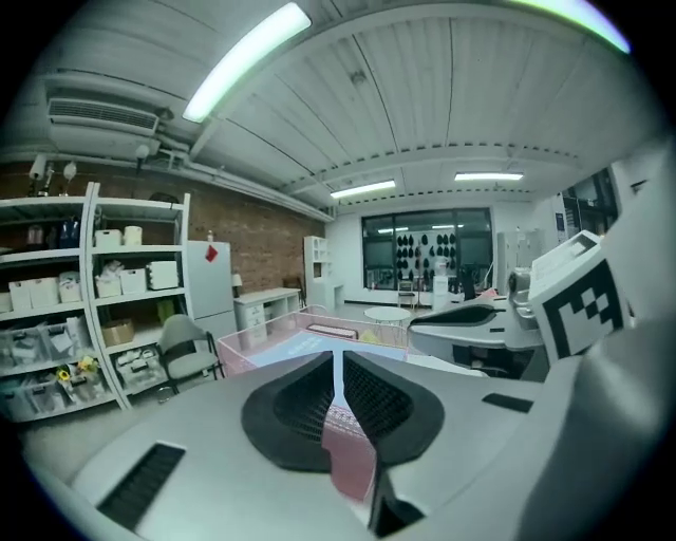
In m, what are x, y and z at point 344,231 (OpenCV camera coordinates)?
(0.276, -1.239, 4.681)

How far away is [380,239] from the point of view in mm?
4464

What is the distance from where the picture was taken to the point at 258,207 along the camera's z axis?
9.260 ft

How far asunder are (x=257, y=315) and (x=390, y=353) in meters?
2.392

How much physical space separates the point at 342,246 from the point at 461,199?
3486mm

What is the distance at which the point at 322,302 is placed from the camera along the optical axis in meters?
3.812

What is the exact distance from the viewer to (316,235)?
15.003 ft

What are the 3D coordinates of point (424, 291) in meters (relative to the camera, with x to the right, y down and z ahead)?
(2.403, 0.486, 4.004)

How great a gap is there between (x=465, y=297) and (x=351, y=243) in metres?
3.198

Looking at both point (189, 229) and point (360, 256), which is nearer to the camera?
point (189, 229)

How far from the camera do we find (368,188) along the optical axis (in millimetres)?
2636

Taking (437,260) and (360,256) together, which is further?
(360,256)

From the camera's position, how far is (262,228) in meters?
2.937

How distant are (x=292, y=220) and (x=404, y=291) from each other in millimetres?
3426

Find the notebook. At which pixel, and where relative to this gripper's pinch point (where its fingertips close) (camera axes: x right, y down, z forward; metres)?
[307,343], offset (-0.074, 0.116, 0.252)

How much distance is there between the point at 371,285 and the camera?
15.277 feet

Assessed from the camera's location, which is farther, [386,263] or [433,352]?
[386,263]

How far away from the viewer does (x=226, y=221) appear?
2268 mm
